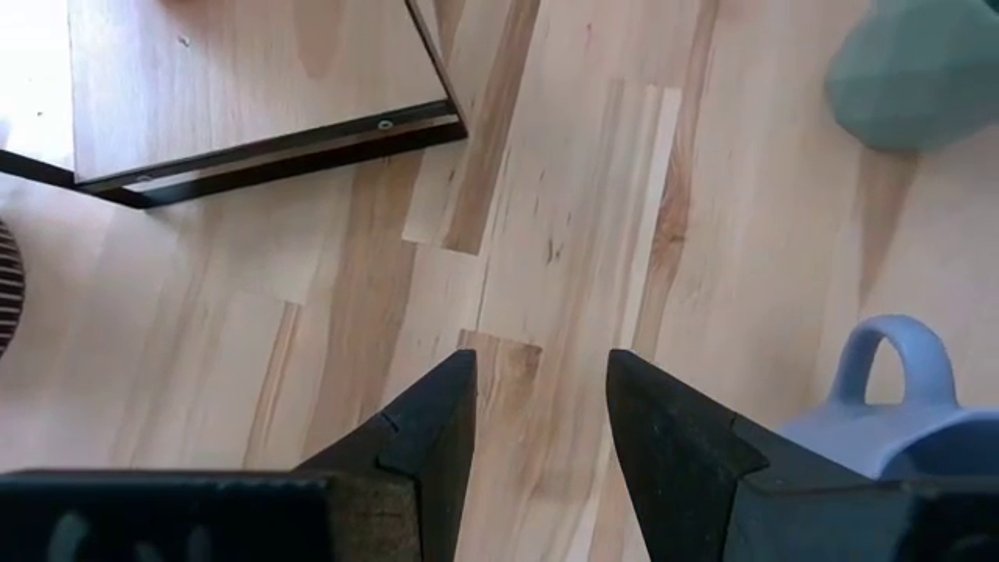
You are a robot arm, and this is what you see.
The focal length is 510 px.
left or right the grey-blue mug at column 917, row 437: right
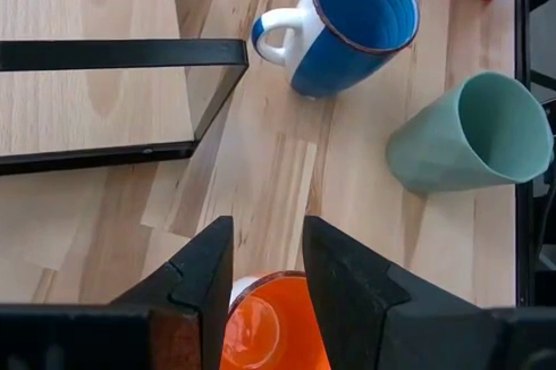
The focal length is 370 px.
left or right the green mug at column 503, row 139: right
